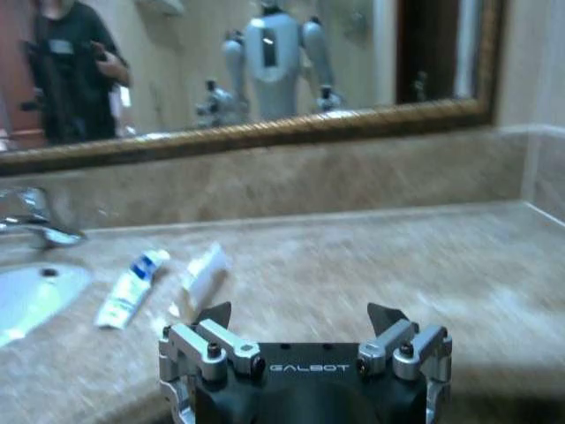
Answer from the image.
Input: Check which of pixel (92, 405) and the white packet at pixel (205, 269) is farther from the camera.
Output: white packet at pixel (205, 269)
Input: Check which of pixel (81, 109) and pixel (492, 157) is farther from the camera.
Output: pixel (81, 109)
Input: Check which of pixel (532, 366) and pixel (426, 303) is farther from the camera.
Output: pixel (426, 303)
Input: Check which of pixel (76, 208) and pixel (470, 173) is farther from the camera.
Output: pixel (76, 208)
